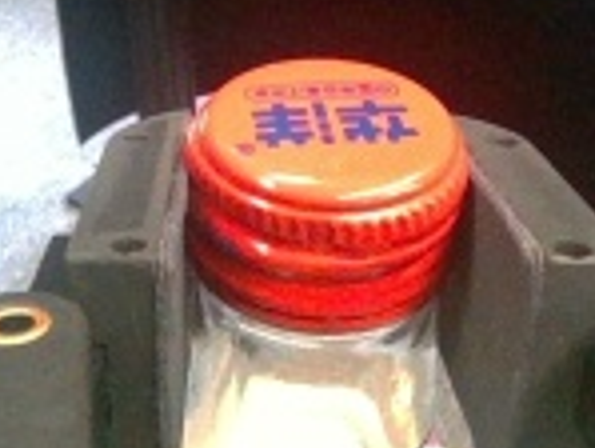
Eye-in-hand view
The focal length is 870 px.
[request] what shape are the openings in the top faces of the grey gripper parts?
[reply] They're small round holes.
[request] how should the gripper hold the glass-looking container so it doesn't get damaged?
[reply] Grip it firmly but gently from both sides, since the clear body may be glass and could crack if squeezed hard.
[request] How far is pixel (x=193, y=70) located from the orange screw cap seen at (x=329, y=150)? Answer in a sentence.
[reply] The 3D distance between pixel (x=193, y=70) and the orange screw cap seen at (x=329, y=150) comes to 1492 millimetres.
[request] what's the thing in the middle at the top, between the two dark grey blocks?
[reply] It's a bright orange-red screw cap with blue characters printed on top.
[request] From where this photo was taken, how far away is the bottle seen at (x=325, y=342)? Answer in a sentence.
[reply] The bottle seen at (x=325, y=342) is at a depth of 93 millimetres.
